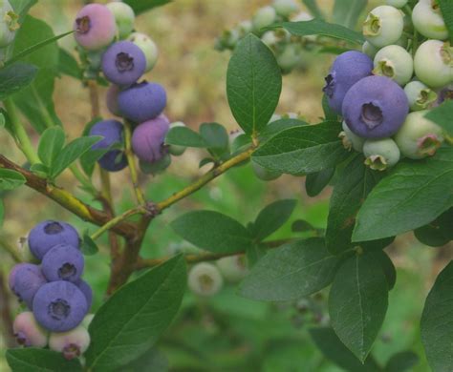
The Euclidean distance from the ripe blue blueberry seen at <375, 108> to the green leaf seen at <45, 75> measures 0.145 m.
A string stretched from pixel <380, 36> to the cluster of blue blueberries seen at <53, 292> would measure 0.109 m.
Of the green leaf seen at <45, 75> and the ripe blue blueberry seen at <375, 108>, the camera is farther from the green leaf.
Seen from the camera, the unripe green berry seen at <419, 136> lies at a depth of 0.273 m.
The direct distance between pixel <215, 267> and the unripe green berry seen at <419, 136> works out to 0.160 m.
Judging by eye, the cluster of blue blueberries seen at <53, 292> is 0.308 m from the camera.
Along the camera's viewing axis, pixel <215, 267> is 0.419 m out.
